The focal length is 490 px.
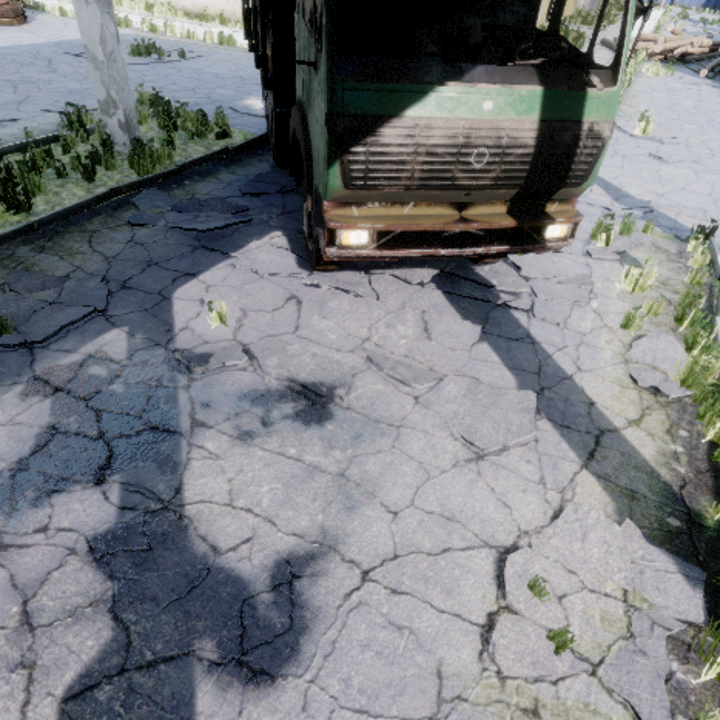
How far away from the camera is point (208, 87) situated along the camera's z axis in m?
15.0

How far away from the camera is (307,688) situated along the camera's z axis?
2.84m

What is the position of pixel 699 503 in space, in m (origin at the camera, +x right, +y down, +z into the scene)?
(2.97, 1.27, 4.20)

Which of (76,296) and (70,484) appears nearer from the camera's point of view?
(70,484)

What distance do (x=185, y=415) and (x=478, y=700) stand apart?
3.34 meters

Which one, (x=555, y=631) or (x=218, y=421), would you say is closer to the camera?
(x=555, y=631)

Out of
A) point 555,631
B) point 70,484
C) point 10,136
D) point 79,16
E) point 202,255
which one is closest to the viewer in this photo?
point 555,631

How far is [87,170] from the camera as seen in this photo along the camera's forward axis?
28.5ft

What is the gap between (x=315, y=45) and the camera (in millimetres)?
4797

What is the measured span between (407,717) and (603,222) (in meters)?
7.97

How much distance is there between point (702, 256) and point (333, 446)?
6949 millimetres

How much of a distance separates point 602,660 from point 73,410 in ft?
15.6

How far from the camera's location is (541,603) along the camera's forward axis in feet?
10.9

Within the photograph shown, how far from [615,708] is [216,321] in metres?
5.02

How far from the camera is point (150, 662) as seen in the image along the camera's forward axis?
2.90 meters

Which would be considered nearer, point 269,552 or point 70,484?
point 269,552

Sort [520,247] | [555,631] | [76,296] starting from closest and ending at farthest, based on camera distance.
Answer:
[555,631], [520,247], [76,296]

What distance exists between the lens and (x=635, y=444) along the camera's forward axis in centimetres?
472

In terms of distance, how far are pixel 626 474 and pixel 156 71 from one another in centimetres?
1743

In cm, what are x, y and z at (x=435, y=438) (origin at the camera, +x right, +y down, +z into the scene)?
(71, 76, 460)

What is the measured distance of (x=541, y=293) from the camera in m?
6.86

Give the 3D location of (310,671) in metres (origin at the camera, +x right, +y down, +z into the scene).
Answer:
(-0.31, 1.96, 2.91)

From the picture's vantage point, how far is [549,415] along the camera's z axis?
16.3 feet
